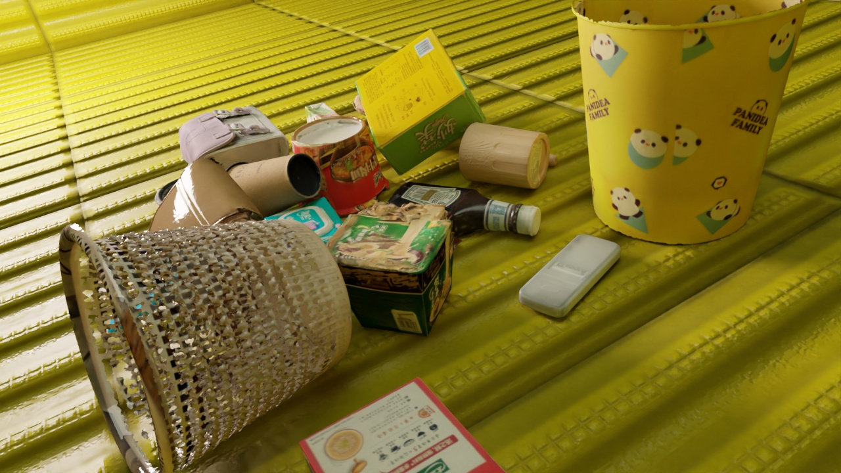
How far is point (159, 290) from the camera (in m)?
0.642
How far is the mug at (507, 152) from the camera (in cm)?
86.4
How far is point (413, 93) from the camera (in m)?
0.906
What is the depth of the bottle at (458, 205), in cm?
77.4
